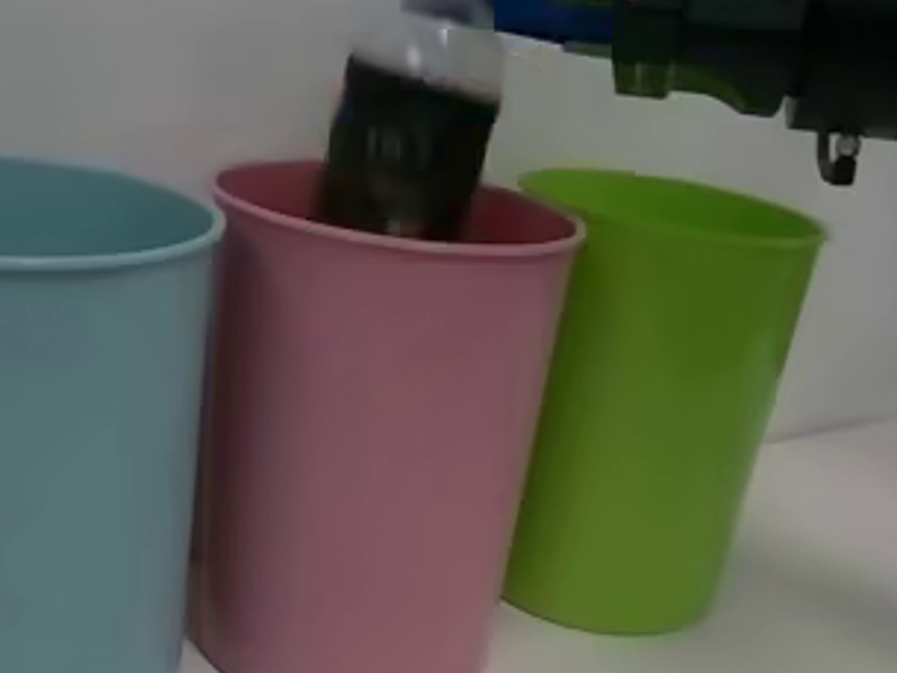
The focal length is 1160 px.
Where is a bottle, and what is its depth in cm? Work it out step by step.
Pixel: (419, 104)
Endpoints: (341, 90), (492, 126)
Size in pixels = √((492 − 341)² + (126 − 90)²) = 155 px
Physical size ≈ 6.2 cm
Distance from the camera = focal length × physical size / size in pixels = 1160 × 6.2 / 155 = 46.4 cm
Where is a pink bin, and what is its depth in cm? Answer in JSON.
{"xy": [366, 451], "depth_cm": 44.7}
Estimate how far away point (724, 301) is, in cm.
52.3
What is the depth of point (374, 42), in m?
0.442
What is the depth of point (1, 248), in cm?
47.9
